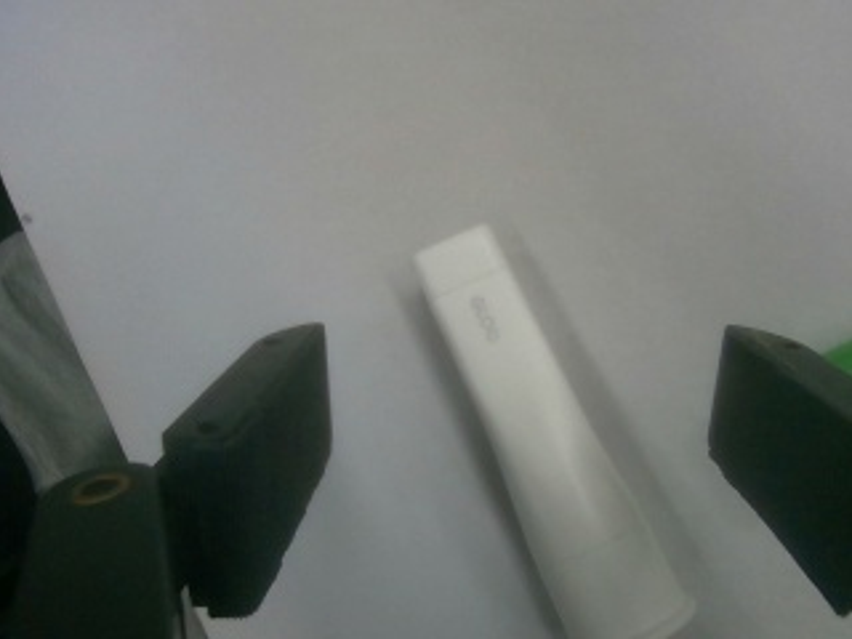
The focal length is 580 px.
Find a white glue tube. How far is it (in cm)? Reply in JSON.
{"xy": [619, 597], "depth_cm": 10.4}
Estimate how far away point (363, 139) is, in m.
0.158
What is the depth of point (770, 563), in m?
0.127
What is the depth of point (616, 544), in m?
0.107
